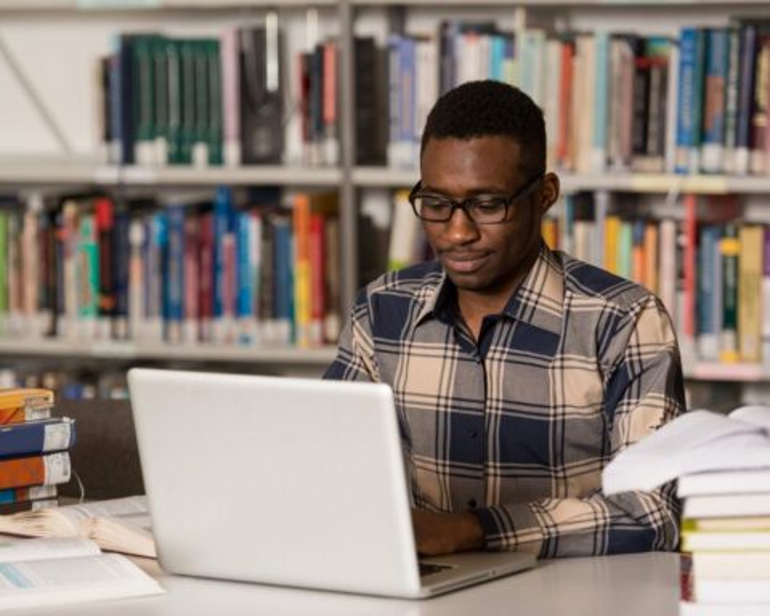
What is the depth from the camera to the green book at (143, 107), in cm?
537.6
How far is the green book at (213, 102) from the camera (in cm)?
533.6
